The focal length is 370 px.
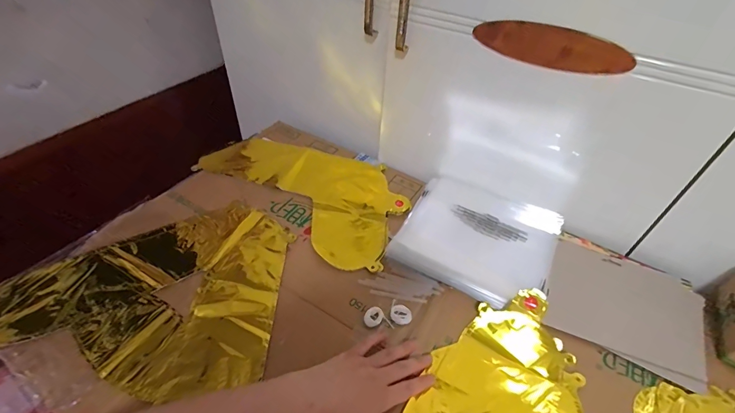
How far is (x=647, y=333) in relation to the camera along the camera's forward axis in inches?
21.08

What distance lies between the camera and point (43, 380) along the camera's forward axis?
16.87 inches

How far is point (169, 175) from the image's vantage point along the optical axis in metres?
1.099

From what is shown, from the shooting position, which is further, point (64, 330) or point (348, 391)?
point (64, 330)

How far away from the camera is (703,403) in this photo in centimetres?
43.0

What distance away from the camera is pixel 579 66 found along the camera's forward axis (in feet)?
1.544

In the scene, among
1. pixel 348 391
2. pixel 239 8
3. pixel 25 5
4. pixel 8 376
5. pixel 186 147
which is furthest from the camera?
pixel 186 147

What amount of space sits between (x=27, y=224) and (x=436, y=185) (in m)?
0.901

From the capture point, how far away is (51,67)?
83.1cm

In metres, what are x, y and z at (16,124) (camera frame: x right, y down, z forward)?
(-0.769, -0.181, 0.807)

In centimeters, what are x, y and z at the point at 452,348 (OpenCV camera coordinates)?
(10.7, 18.0, 46.6)

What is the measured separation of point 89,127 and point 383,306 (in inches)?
32.22

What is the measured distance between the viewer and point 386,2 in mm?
577

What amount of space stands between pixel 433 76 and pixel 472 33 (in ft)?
0.266

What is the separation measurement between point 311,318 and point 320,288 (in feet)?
0.151

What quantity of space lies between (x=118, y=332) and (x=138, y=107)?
0.670 m

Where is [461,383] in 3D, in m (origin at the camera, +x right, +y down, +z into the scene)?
(0.110, 0.209, 0.435)

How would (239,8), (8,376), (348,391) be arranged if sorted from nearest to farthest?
(348,391) < (8,376) < (239,8)

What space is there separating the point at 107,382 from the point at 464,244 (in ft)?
1.767

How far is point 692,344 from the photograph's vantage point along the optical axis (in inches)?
19.63

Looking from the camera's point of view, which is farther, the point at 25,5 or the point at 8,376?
the point at 25,5

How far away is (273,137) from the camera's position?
76.7cm

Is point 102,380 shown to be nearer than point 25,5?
Yes
